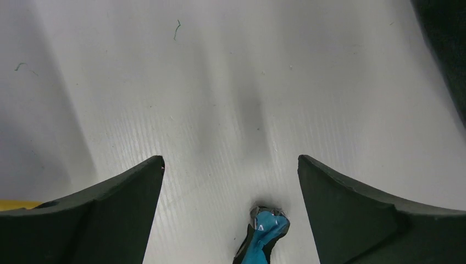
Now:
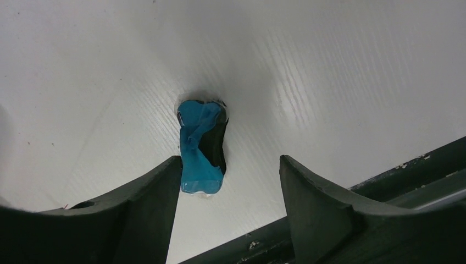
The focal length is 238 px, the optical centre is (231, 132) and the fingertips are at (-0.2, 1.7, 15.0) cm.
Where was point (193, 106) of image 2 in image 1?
[267, 215]
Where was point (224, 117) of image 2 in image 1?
[287, 229]
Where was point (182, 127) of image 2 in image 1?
[256, 230]
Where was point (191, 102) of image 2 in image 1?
[266, 212]
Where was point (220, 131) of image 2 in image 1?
[278, 238]
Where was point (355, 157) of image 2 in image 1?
out of view
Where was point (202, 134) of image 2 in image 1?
[269, 240]
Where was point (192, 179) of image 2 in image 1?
out of view
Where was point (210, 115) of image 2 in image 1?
[279, 226]
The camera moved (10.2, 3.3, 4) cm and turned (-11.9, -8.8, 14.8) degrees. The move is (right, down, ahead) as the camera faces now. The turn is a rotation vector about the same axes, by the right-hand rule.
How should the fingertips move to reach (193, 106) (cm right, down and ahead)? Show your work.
Same point in image 1: (267, 215)
Lens distortion: small
Corrected for the turn = (267, 215) rotated by (11.9, 8.8, -14.8) degrees = (317, 149)
Shift in x = 317 − 193 = 124 px
Pixels from centre = 317 − 231 = 86 px
Depth = (focal length × move right − pixels from centre × move ahead) ÷ shift = (238 × 10.2 − 86 × 4) ÷ 124 = (2427.6 − 344) ÷ 124 = 2083.6 ÷ 124 = 16.8 cm
Right of the camera = (x − centre x) × depth ÷ focal length = (193 − 231) × 16.8 ÷ 238 = -2.7 cm
Down from the camera = (y − centre y) × depth ÷ focal length = (106 − 132) × 16.8 ÷ 238 = -1.8 cm
From the fingertips = (right, down, depth) − fingertips = (-2.7, -1.8, 16.8) − (-0.2, 1.7, 15.0) = (-2.5, -3.5, 1.8) cm
If I closed now, would that point be between the fingertips? no
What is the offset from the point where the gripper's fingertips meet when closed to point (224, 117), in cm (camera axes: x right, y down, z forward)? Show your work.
Same point in image 1: (287, 229)
Lens distortion: small
Corrected for the turn = (287, 229) rotated by (11.9, 8.8, -14.8) degrees = (340, 157)
Shift in x = 340 − 224 = 116 px
Pixels from centre = 340 − 231 = 109 px
Depth = (focal length × move right − pixels from centre × move ahead) ÷ shift = (238 × 10.2 − 109 × 4) ÷ 116 = (2427.6 − 436) ÷ 116 = 1991.6 ÷ 116 = 17.2 cm
Right of the camera = (x − centre x) × depth ÷ focal length = (224 − 231) × 17.2 ÷ 238 = -0.5 cm
Down from the camera = (y − centre y) × depth ÷ focal length = (117 − 132) × 17.2 ÷ 238 = -1.1 cm
From the fingertips = (right, down, depth) − fingertips = (-0.5, -1.1, 17.2) − (-0.2, 1.7, 15.0) = (-0.3, -2.8, 2.2) cm
If I closed now, would that point be between the fingertips? no
